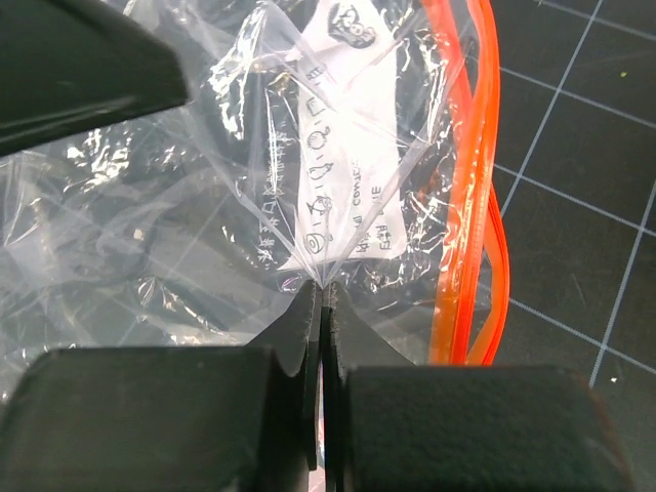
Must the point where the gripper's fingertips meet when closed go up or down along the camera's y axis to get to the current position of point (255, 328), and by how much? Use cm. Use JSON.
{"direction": "down", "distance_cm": 2.2}

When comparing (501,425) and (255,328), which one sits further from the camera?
(255,328)

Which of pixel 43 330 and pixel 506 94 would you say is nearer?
pixel 43 330

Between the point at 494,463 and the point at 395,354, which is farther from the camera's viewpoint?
the point at 395,354

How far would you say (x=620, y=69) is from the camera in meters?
0.38

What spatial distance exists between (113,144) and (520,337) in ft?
0.96

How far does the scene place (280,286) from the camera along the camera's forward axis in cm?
18.9

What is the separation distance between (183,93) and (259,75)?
3.83 inches

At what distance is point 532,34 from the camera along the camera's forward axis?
403 mm

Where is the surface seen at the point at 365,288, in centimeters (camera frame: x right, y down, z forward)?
(1.6, 2.0, 18.3)

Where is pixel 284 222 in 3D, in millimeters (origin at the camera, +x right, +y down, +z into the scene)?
(-21, -10, 183)

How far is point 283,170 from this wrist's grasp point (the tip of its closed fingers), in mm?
63

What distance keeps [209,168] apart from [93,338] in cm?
11.1

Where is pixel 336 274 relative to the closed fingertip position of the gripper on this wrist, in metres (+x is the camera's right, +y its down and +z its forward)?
(0.006, -0.005, 0.034)

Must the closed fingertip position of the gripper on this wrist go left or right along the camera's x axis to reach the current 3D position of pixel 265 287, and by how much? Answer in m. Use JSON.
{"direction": "left", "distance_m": 0.027}

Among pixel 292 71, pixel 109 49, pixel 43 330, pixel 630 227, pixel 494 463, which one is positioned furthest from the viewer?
pixel 630 227

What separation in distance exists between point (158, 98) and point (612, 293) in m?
0.34

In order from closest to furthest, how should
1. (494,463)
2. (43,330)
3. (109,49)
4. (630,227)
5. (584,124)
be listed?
(494,463), (109,49), (43,330), (630,227), (584,124)

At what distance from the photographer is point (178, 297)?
0.659 feet

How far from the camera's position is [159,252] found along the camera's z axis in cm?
20.0

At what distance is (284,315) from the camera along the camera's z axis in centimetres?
10.7

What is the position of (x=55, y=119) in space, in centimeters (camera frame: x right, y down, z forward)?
(-5.5, -2.5, 8.0)

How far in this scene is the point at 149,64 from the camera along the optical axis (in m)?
0.09

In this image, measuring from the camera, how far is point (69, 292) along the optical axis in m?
0.21

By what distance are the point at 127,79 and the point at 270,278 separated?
4.65 inches

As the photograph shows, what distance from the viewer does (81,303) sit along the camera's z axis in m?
0.21

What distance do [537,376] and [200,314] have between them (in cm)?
18.7
